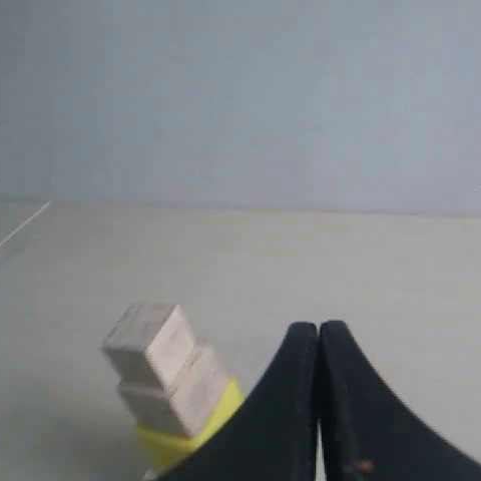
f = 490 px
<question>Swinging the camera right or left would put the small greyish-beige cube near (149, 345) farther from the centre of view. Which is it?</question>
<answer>right</answer>
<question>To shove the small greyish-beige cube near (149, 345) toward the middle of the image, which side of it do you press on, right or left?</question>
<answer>left</answer>
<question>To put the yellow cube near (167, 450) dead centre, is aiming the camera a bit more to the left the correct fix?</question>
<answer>yes</answer>
